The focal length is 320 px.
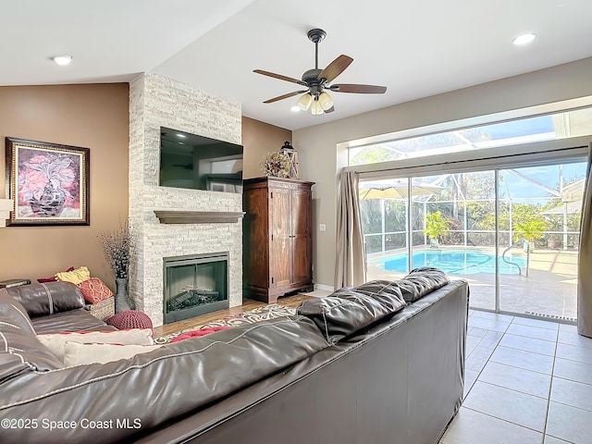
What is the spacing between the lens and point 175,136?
396 centimetres

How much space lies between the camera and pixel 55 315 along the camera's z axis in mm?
2650

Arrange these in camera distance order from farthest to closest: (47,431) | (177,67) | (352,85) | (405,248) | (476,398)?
1. (405,248)
2. (177,67)
3. (352,85)
4. (476,398)
5. (47,431)

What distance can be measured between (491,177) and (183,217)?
4.18 metres

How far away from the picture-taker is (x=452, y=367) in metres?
1.99

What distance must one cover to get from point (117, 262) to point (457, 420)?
3719mm

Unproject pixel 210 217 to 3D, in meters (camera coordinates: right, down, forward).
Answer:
(-1.16, -0.06, 4.33)

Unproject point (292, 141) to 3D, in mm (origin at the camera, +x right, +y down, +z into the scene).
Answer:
(-65, -1612, 6430)

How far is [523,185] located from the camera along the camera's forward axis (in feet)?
13.8

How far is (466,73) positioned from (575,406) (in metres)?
3.54

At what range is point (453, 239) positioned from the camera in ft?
15.7

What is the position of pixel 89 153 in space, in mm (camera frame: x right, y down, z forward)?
(-2472, -824, 3816)

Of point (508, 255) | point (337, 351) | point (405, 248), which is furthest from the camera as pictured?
point (405, 248)

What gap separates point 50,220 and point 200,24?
2654 millimetres

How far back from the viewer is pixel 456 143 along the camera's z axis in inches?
187

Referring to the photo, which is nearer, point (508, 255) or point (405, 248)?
point (508, 255)

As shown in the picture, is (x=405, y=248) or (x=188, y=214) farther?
(x=405, y=248)

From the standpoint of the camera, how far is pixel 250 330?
1.00 m

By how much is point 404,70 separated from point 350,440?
3919mm

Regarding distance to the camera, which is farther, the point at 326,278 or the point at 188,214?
the point at 326,278

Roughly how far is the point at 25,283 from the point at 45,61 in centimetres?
213

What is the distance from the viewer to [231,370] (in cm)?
81

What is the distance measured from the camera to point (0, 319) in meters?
1.19
